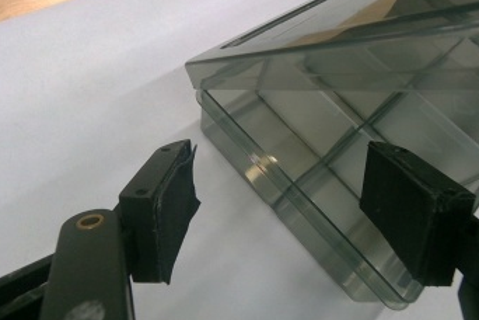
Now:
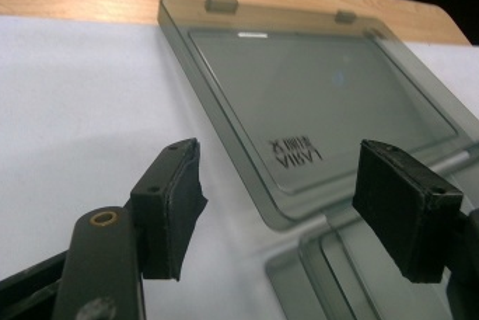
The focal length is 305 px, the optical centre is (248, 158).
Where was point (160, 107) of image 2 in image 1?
[96, 55]
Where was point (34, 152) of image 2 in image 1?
[21, 109]
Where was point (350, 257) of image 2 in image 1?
[274, 110]
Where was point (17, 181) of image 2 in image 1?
[18, 128]
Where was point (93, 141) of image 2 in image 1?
[56, 91]
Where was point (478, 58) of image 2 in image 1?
out of view
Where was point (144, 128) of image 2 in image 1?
[89, 72]
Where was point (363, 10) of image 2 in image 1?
out of view
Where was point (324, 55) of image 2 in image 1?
out of view
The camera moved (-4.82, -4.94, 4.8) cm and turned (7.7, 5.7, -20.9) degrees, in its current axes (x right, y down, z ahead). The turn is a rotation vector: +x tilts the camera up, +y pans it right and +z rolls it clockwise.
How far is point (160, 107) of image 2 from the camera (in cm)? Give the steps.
Match in image 1: (96, 55)
Lens distortion: small
Without the rotation = (96, 55) rotated by (-7.7, -5.7, 20.9) degrees = (106, 42)
Parallax in y = 42 - 107 = -65 px
Pixels from centre = 42 - 158 = -116 px
Depth = (focal length · move down - pixels from centre · move ahead) / parallax = (305 · (-4.94) - (-116) · 4.8) / (-65) = (-1506.7 - (-556.8)) / (-65) = -949.9 / (-65) = 14.6 cm
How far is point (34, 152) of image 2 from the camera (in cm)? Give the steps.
Match in image 1: (21, 109)
Lens distortion: small
Without the rotation = (21, 109) rotated by (-7.7, -5.7, 20.9) degrees = (7, 61)
Parallax in y = 61 - 152 = -91 px
Pixels from centre = 61 - 158 = -97 px
Depth = (focal length · move down - pixels from centre · move ahead) / parallax = (305 · (-4.94) - (-97) · 4.8) / (-91) = (-1506.7 - (-465.6)) / (-91) = -1041.1 / (-91) = 11.4 cm
